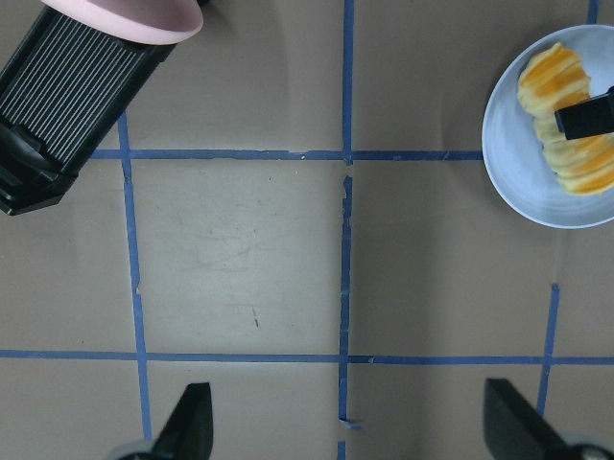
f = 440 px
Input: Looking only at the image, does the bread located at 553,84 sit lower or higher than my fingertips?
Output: higher
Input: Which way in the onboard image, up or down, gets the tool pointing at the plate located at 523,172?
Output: up
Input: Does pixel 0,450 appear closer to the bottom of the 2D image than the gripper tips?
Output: yes
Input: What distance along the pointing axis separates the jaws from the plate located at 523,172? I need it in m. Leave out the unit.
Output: 0.328
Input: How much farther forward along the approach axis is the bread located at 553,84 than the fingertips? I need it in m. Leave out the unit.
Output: 0.279
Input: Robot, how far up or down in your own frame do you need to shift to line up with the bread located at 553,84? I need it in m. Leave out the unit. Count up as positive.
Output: 0.166
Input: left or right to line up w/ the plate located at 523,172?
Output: right
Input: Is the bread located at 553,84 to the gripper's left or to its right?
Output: right
